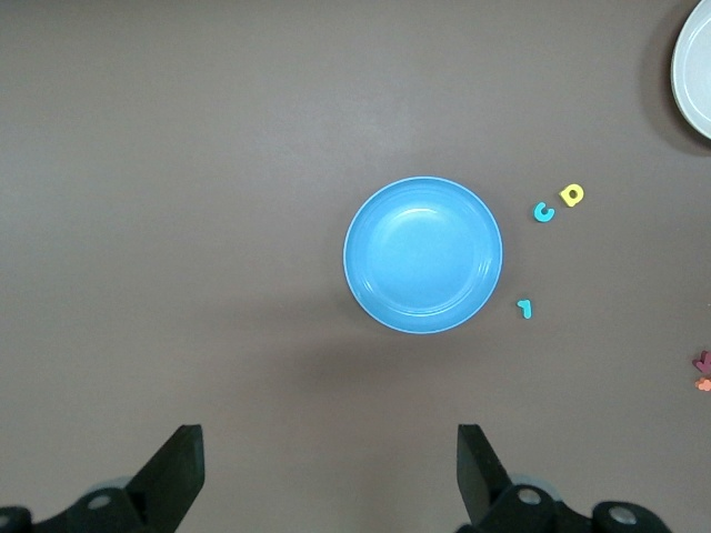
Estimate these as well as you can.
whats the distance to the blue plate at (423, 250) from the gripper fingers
16 inches
